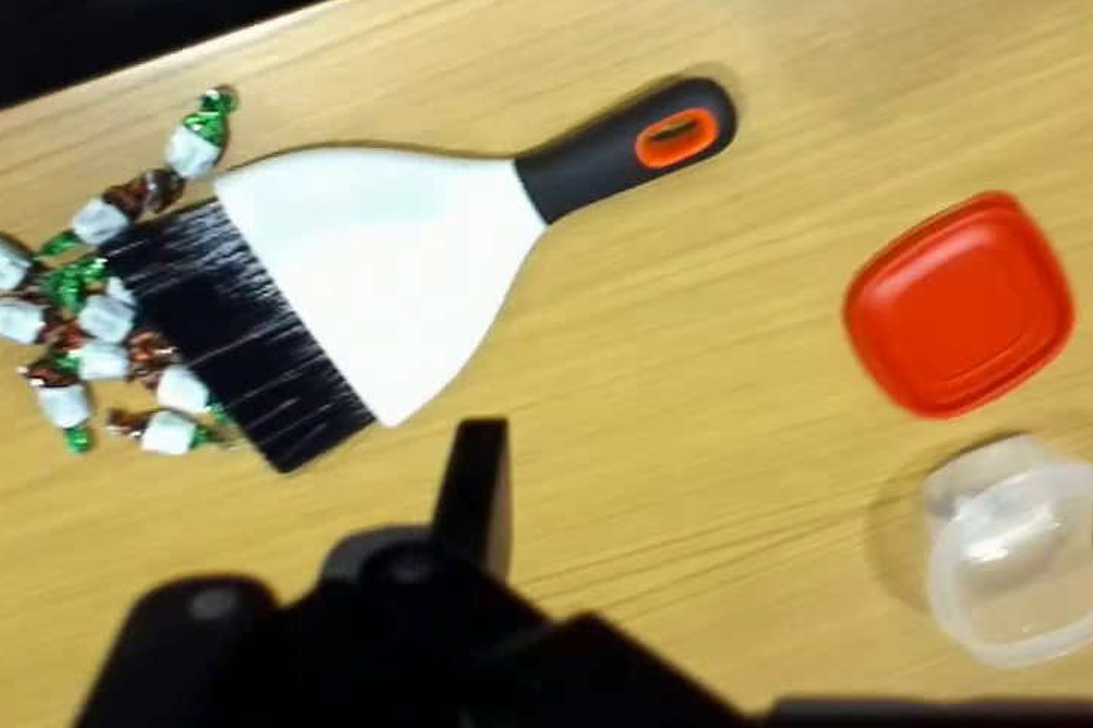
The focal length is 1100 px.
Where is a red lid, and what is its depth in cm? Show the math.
Location: (957, 313)
Edges: (865, 367), (1053, 254)
Apparent size = √((1053 - 865)² + (367 - 254)²) = 219 px
True size ≈ 11.2 cm
Depth = focal length · true size / apparent size = 1100 · 11.2 / 219 = 56.3 cm
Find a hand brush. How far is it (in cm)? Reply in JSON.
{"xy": [320, 286], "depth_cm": 50.9}
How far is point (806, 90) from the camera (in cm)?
52.4
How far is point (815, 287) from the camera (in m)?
0.571
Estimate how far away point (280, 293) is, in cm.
51.1
